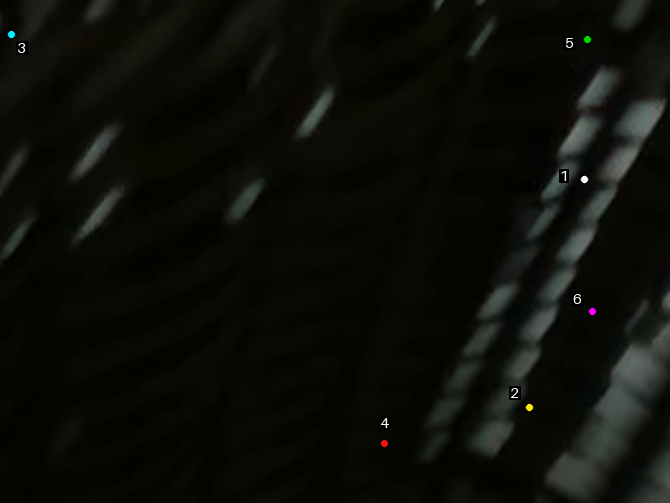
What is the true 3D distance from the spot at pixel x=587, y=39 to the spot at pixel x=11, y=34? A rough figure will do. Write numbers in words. Eight centimetres
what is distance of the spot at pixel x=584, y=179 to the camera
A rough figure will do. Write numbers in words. Twenty centimetres
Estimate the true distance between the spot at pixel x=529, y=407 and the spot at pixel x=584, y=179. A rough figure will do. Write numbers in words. Four centimetres
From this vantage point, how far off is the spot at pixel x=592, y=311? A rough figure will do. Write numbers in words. Twenty-one centimetres
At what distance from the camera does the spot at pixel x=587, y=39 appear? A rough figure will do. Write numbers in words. Nineteen centimetres
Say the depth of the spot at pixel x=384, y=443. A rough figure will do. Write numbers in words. Twenty-one centimetres
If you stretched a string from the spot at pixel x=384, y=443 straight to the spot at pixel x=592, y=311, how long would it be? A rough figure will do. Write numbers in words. Four centimetres
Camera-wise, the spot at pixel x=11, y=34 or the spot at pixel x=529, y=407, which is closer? The spot at pixel x=11, y=34
